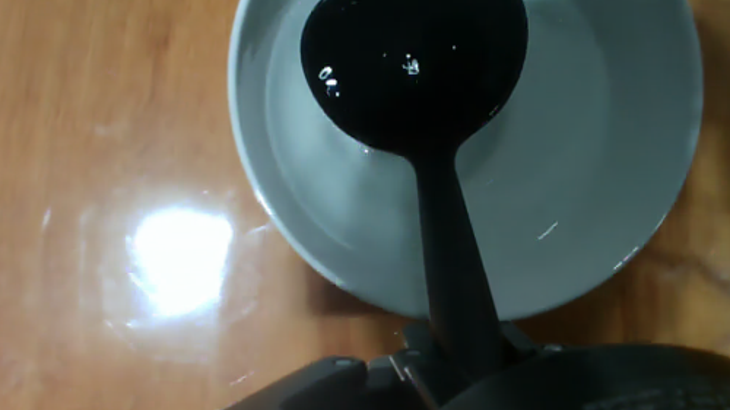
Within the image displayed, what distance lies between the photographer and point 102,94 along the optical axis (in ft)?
0.99

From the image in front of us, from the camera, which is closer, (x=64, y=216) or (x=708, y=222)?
(x=64, y=216)

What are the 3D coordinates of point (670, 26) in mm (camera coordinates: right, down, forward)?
(120, -70, 263)

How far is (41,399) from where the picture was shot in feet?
0.99

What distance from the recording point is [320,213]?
0.954 feet

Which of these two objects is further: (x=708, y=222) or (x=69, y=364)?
(x=708, y=222)

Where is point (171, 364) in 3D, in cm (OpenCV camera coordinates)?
(-9.1, 7.4, 30.9)

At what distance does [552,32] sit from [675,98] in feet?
0.22

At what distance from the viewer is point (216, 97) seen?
0.31 m

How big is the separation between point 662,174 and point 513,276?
0.07 metres

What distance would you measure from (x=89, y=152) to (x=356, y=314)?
0.15 metres

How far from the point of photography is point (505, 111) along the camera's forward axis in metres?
0.32

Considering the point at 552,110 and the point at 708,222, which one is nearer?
the point at 552,110

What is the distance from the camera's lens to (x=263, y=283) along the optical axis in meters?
0.32

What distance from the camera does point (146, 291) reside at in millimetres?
307

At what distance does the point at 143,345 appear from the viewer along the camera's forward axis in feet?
1.01

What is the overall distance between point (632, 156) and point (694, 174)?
0.08m

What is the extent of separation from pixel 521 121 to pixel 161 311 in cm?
19.2

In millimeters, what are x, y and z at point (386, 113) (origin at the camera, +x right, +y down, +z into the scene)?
(7, -32, 231)

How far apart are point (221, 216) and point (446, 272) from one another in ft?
0.54

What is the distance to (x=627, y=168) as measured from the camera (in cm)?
28.2
